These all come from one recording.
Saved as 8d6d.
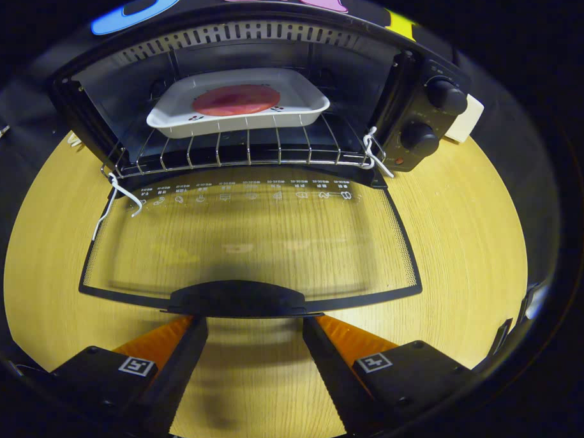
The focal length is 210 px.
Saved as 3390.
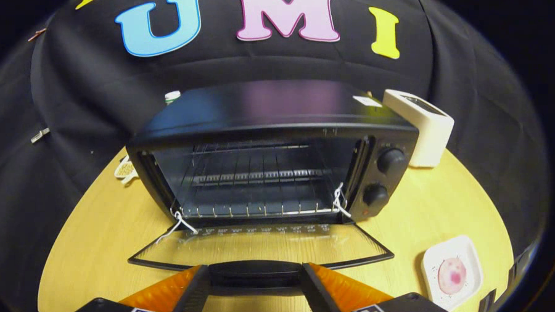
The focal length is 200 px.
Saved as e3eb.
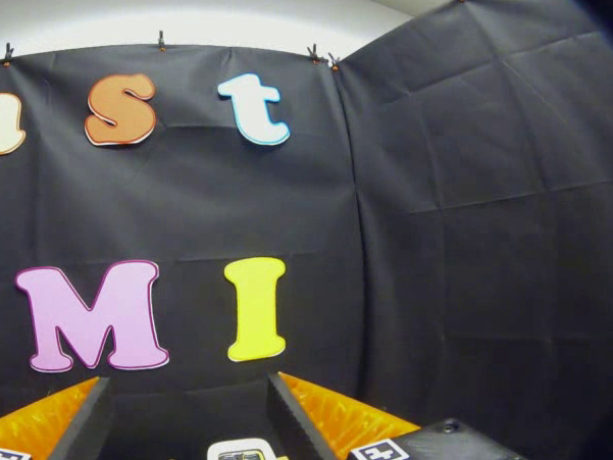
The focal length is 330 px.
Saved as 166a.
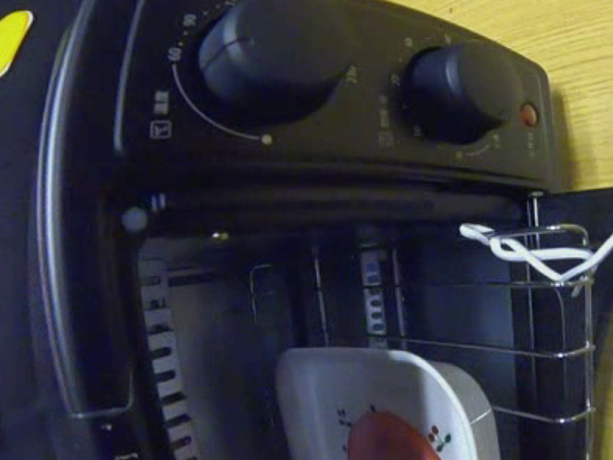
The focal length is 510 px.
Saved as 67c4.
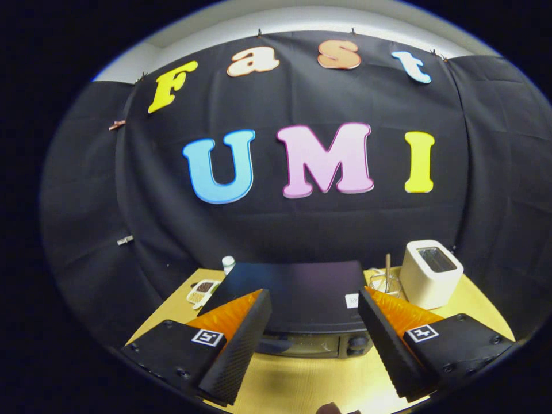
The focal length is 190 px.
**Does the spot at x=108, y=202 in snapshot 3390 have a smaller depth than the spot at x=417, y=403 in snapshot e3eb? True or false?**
True.

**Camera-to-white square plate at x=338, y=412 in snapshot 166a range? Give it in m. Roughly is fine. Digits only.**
0.22

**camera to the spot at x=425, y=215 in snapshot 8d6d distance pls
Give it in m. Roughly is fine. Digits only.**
0.21

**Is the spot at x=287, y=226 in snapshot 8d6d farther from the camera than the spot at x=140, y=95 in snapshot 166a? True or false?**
True.

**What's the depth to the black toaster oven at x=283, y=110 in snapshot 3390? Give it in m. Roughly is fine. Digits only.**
0.22

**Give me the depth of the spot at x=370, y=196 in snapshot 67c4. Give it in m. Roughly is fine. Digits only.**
0.72

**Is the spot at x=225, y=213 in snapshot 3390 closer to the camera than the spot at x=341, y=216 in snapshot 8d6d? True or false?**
False.

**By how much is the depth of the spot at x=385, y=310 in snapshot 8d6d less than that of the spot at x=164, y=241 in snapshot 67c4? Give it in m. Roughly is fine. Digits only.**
0.70

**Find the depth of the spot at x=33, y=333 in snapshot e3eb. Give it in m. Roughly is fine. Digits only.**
0.57

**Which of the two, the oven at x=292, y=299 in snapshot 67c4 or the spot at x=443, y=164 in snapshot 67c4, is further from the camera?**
spot at x=443, y=164 in snapshot 67c4

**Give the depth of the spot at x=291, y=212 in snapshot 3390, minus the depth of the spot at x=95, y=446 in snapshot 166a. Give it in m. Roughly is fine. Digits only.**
0.17

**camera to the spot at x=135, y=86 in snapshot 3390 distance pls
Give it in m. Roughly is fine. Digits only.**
0.55

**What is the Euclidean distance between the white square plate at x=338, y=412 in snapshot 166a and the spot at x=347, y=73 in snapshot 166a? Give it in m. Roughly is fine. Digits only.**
0.16

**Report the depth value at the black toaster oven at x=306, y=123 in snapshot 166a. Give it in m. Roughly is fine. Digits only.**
0.13

